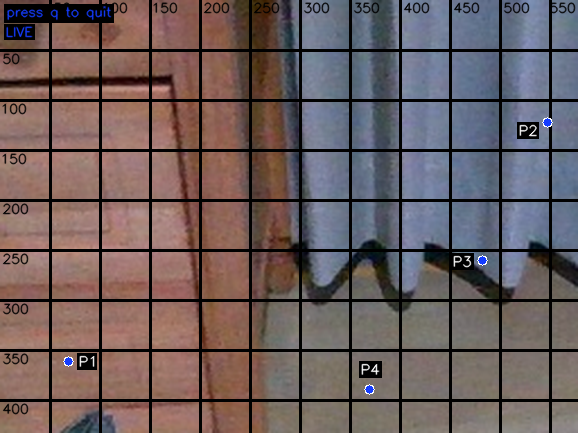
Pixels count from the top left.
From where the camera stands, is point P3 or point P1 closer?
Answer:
point P1
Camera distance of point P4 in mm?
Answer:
945 millimetres
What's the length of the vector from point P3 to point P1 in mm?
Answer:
474 millimetres
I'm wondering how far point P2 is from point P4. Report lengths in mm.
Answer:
335 millimetres
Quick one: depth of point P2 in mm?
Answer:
899 millimetres
